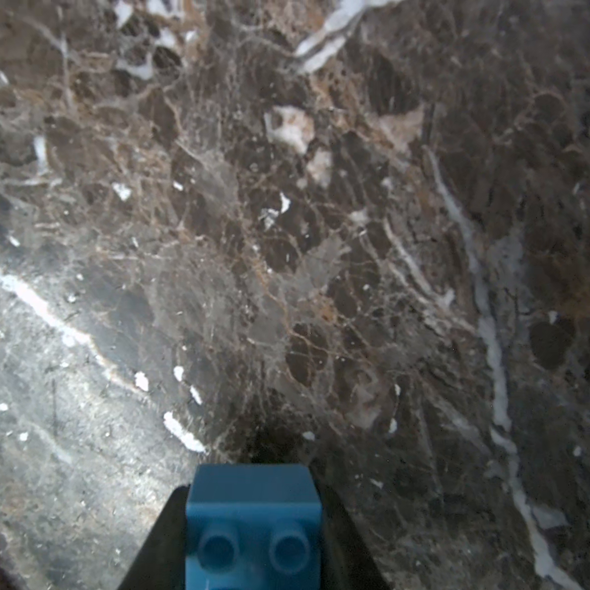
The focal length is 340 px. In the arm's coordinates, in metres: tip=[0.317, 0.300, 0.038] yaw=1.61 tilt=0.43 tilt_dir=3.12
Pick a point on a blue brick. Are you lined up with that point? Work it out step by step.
Blue brick: at (253, 522)
Spot straight below the gripper: (249, 503)
Error right in the image ≈ 0.000 m
Error up in the image ≈ 0.006 m (measured parallel to the ground, though from here the point appears below the landing spot)
Image right, in the arm's axes = (cos(yaw), sin(yaw)) = (cos(1.61), sin(1.61)) = (-0.039, 0.999)
Image up, in the arm's axes = (-sin(yaw), cos(yaw)) = (-0.999, -0.039)
Move = error right · image right + error up · image up = 0.000 · (-0.039, 0.999) + 0.006 · (-0.999, -0.039) = (-0.006, 0.000) m
Goal = tip + move = (0.317, 0.300) + (-0.006, 0.000) = (0.311, 0.300) m
Length of the move = √((-0.006)² + 0.000²) = 0.006 m
Lined up (within 0.02 m)? 0.006 < 0.02, so yes
